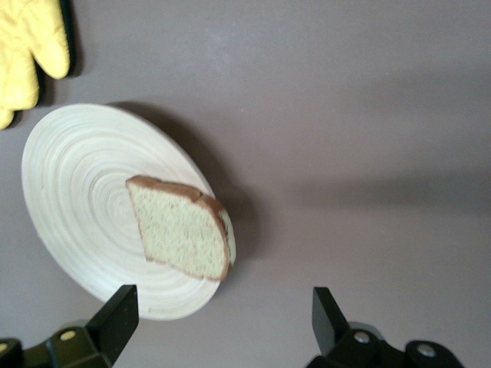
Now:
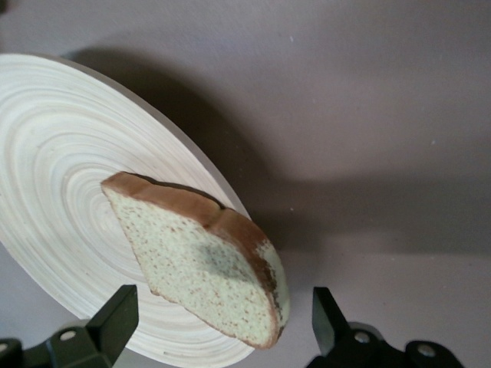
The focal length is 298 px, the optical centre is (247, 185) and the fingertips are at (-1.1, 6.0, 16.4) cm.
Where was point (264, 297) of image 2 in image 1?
[221, 240]
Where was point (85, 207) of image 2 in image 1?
[105, 200]
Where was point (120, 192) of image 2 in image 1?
[139, 185]
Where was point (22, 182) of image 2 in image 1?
[61, 181]
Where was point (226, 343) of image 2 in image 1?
[196, 293]
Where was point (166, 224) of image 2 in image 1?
[168, 203]
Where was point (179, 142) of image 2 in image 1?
[178, 154]
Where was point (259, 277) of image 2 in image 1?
[219, 228]
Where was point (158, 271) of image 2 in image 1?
[156, 239]
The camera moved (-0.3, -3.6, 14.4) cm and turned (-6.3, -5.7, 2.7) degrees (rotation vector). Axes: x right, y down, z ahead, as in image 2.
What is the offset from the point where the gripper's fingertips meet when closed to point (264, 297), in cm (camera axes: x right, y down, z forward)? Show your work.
Match in image 1: (221, 240)
Lens distortion: small
Without the rotation = (221, 240) rotated by (6.3, 5.7, -2.7) degrees = (253, 207)
Parallax in y = 207 - 297 = -90 px
Pixels from centre = 207 - 185 = 22 px
Depth = (focal length * move down - pixels from centre * move ahead) / parallax = (298 * (-3.6) - 22 * 14.4) / (-90) = (-1072.8 - 316.8) / (-90) = -1389.6 / (-90) = 15.4 cm
Right of the camera = (x - centre x) * depth / focal length = (264 - 247) * 15.4 / 298 = 0.9 cm
Down from the camera = (y - centre y) * depth / focal length = (297 - 185) * 15.4 / 298 = 5.8 cm
From the fingertips = (right, down, depth) - fingertips = (0.9, 5.8, 15.4) - (-1.1, 6.0, 16.4) = (2.0, -0.2, -1.0) cm
If I closed now, would that point be between the fingertips? yes
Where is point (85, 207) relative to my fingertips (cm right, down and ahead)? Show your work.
Match in image 1: (105, 200)
Lens distortion: small
Without the rotation = (105, 200) rotated by (6.3, 5.7, -2.7) degrees = (140, 173)
Parallax in x = 140 - 85 = 55 px
Pixels from centre = 140 - 247 = -107 px
Depth = (focal length * move right - pixels from centre * move ahead) / parallax = (298 * (-0.3) - (-107) * 14.4) / 55 = (-89.4 - (-1540.8)) / 55 = 1451.4 / 55 = 26.4 cm
Right of the camera ~ -14.5 cm
Down from the camera ~ 2.0 cm
From the fingertips = (right, down, depth) - fingertips = (-14.5, 2.0, 26.4) - (-1.1, 6.0, 16.4) = (-13.4, -4.0, 10.0) cm
If I closed now, would that point be between the fingertips? no
